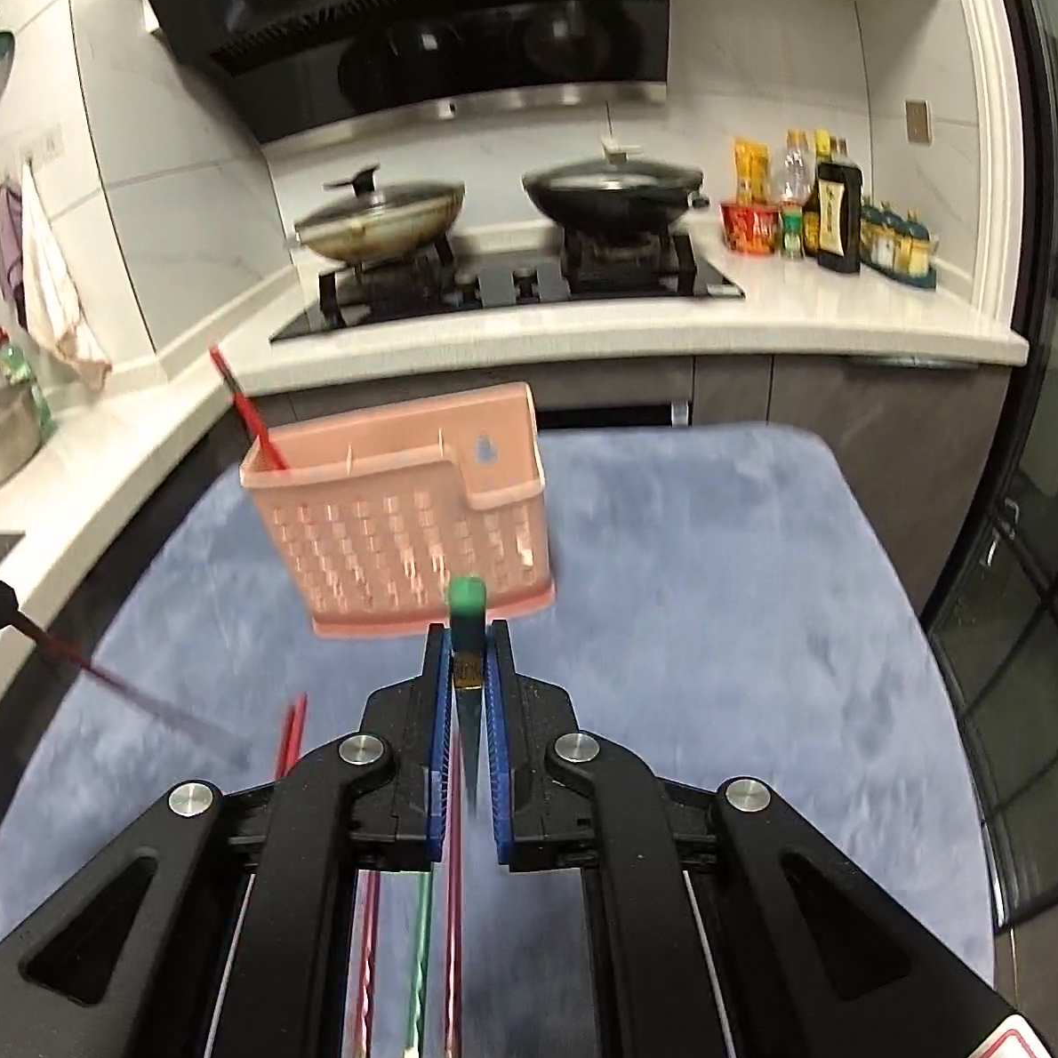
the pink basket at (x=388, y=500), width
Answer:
179mm
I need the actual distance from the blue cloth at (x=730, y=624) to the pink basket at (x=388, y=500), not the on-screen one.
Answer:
247mm
